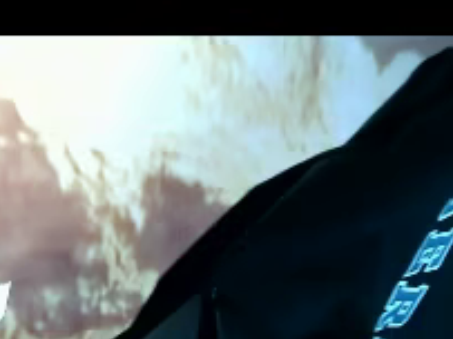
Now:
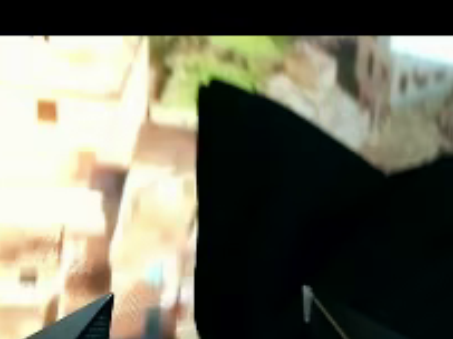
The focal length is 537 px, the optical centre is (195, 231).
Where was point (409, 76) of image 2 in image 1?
out of view
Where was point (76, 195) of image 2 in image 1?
out of view
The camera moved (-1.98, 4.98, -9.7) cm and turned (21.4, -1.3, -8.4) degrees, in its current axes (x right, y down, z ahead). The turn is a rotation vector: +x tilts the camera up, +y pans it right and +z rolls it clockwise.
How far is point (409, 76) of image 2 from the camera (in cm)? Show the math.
Match in image 1: out of view, so can't triangulate
Depth by eye ≈ 28.9 cm
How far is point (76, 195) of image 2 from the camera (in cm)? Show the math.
Match in image 1: out of view, so can't triangulate
Depth by eye ≈ 22.2 cm
